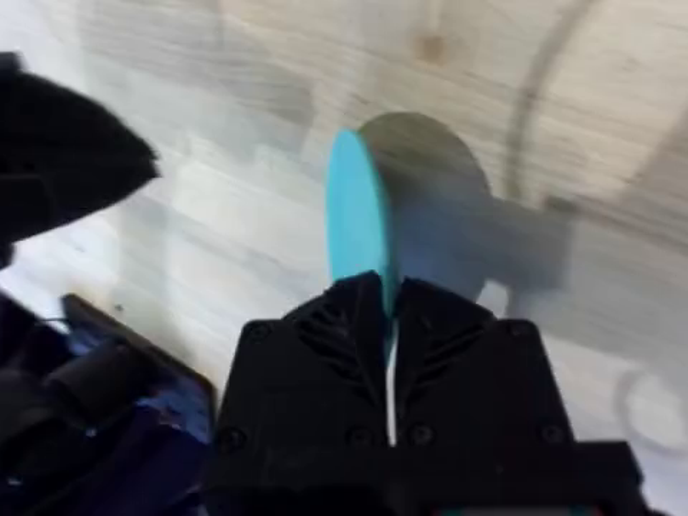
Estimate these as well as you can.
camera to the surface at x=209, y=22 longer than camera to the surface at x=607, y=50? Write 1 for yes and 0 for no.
1
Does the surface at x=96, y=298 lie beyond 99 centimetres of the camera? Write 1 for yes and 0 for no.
0
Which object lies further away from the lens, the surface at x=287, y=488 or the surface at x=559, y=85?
The surface at x=559, y=85
